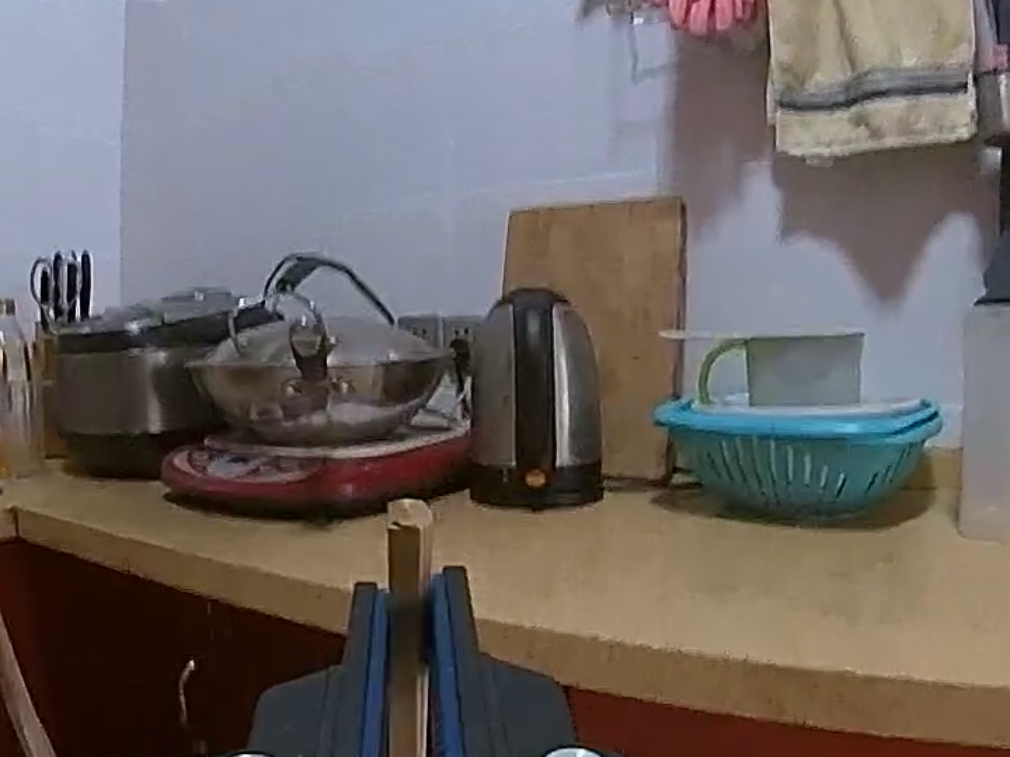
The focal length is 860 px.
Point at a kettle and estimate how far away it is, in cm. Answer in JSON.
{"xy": [539, 403], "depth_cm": 87.3}
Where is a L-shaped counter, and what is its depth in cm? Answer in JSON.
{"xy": [749, 613], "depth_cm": 53.8}
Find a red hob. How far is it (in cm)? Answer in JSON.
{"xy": [321, 466], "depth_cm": 87.3}
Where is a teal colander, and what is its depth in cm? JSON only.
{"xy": [798, 452], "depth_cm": 72.0}
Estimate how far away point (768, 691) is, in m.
0.454
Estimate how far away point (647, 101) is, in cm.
105.4
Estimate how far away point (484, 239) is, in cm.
121.6
